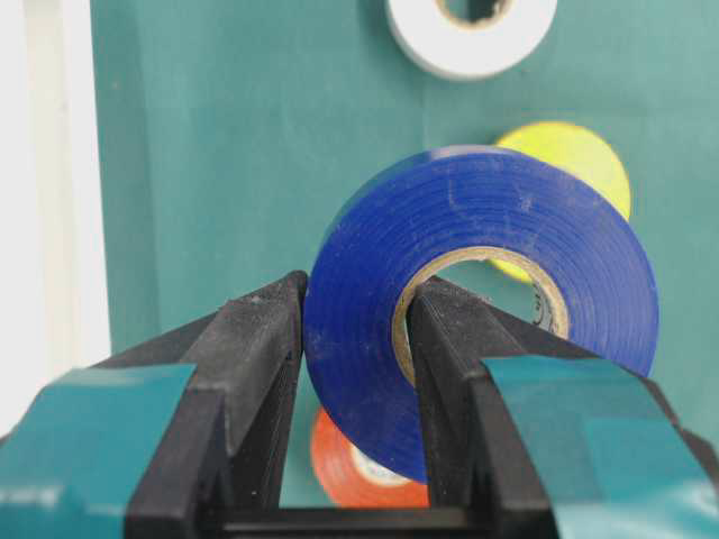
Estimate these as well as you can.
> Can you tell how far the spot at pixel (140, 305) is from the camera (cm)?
34.4
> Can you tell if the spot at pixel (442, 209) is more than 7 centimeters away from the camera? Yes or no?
yes
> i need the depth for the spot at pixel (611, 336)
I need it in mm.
140
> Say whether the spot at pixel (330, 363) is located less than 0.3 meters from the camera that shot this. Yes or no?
yes
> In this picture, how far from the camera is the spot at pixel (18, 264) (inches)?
13.3
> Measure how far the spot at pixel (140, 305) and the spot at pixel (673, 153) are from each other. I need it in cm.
27.1
